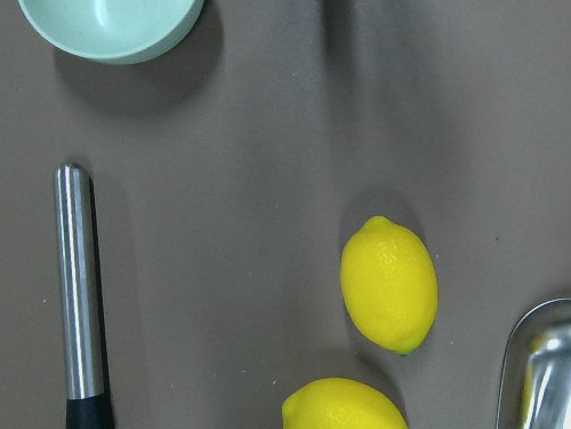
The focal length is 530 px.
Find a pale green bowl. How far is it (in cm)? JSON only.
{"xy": [109, 13], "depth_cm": 40.7}
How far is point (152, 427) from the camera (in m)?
0.39
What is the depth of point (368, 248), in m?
0.34
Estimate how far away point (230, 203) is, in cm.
40.1
